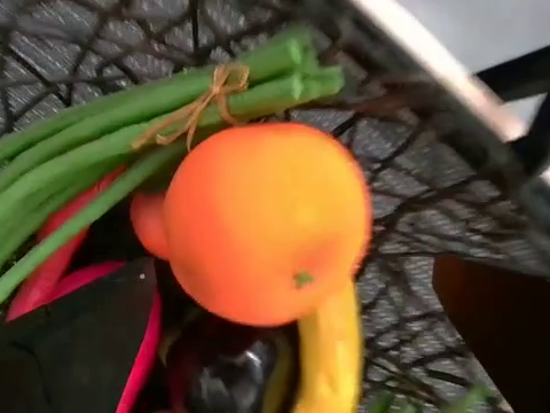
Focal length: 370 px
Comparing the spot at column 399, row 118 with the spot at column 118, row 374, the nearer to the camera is the spot at column 118, row 374.
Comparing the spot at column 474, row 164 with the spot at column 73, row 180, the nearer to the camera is the spot at column 73, row 180.
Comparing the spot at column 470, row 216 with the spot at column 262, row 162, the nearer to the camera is the spot at column 262, row 162.
